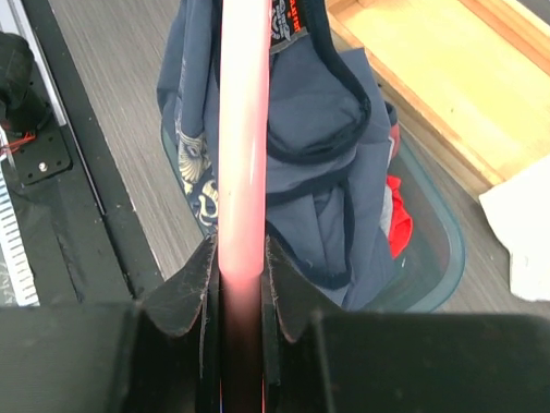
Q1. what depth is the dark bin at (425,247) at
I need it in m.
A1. 0.496

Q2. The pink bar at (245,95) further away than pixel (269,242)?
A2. No.

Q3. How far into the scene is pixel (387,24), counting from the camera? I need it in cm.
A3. 63.9

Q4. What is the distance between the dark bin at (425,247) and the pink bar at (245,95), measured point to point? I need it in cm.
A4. 43.8

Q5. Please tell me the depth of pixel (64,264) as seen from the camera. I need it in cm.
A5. 51.2

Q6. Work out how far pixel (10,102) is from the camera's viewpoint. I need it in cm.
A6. 46.9

